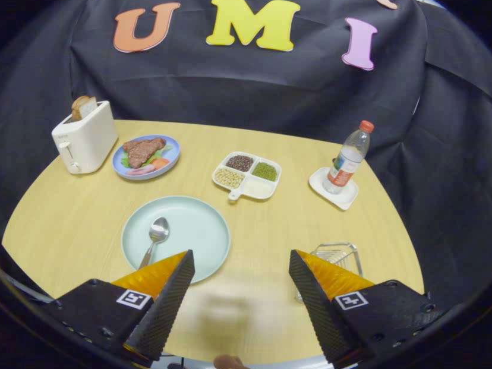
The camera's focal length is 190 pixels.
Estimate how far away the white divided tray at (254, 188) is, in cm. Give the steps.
Real size ≈ 16.6 cm
Opposite edges: (215, 168), (275, 188)
Size in the image = sqrt((275 - 215)^2 + (188 - 168)^2) = 63 px
Depth = focal length * real size / size in the image = 190 * 16.6 / 63 = 50.1 cm
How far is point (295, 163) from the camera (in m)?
0.586
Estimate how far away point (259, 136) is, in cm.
69.8
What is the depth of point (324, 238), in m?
0.373
